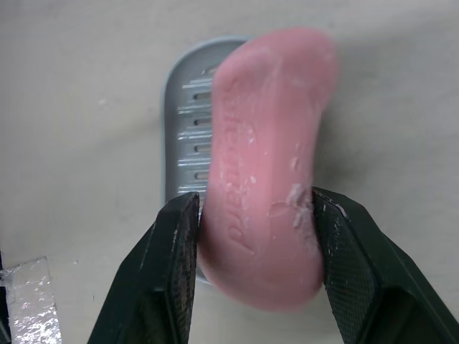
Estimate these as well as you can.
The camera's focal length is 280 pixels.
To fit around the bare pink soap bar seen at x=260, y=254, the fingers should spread 3.2 cm.
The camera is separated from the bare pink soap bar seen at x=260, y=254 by 7.8 cm.
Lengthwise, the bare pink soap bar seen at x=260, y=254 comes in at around 8.2 cm.
